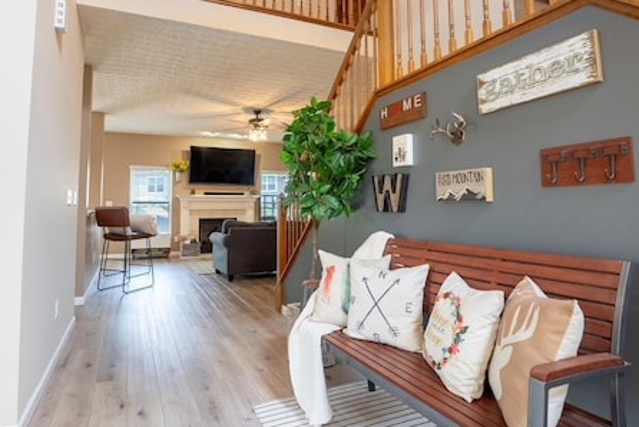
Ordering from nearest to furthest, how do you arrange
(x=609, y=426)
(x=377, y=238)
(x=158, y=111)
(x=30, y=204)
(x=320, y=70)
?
(x=609, y=426) → (x=30, y=204) → (x=377, y=238) → (x=320, y=70) → (x=158, y=111)

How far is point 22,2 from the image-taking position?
5.59 ft

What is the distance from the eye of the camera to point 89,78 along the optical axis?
165 inches

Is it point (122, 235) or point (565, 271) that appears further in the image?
point (122, 235)

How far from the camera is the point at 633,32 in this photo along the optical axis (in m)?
1.37

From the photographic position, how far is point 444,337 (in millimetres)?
1666

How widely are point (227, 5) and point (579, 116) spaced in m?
3.13

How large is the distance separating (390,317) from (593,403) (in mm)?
808

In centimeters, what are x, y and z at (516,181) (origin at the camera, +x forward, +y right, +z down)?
(182, 87, -15)

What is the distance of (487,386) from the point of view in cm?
161

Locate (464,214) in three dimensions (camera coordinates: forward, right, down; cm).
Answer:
(211, 75, -1)

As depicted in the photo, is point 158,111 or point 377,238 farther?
point 158,111

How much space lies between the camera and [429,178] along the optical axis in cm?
233

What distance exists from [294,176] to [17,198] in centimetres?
186

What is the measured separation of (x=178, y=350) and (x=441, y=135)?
245 cm

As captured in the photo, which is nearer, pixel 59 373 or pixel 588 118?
pixel 588 118

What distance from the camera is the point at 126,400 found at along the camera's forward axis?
88.9 inches

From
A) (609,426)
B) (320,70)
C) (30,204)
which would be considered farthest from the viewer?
(320,70)

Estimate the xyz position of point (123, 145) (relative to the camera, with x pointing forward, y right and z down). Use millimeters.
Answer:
(8128, -4268, -1493)

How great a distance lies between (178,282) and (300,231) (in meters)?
2.49

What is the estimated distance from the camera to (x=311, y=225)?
3.56 m

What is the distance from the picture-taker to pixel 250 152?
29.9 ft

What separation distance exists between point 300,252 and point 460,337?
2.36 metres
